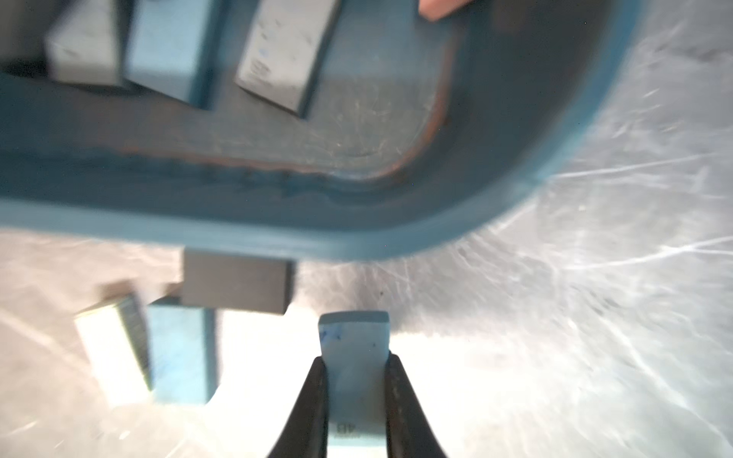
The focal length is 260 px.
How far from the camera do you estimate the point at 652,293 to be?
0.12 meters

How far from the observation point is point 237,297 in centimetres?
11.1

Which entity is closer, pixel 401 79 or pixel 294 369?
pixel 401 79

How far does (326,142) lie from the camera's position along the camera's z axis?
4.19 inches

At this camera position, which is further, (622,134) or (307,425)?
(622,134)

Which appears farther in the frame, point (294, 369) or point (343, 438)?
point (294, 369)

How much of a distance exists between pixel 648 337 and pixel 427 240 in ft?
0.48

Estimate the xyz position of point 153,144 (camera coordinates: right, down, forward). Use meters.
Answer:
(-0.087, -0.031, 0.108)

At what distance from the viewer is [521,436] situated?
0.414 feet

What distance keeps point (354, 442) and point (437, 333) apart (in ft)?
0.18

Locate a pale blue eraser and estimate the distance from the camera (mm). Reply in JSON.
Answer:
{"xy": [353, 336], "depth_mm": 86}

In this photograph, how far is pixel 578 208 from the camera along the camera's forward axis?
112 mm

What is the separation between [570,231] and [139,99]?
192 millimetres

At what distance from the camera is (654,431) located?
0.12m

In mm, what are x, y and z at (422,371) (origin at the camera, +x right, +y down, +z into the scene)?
(30, 66, 123)

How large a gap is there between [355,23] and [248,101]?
5.1cm

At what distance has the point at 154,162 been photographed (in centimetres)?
10.7

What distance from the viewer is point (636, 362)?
12.0cm
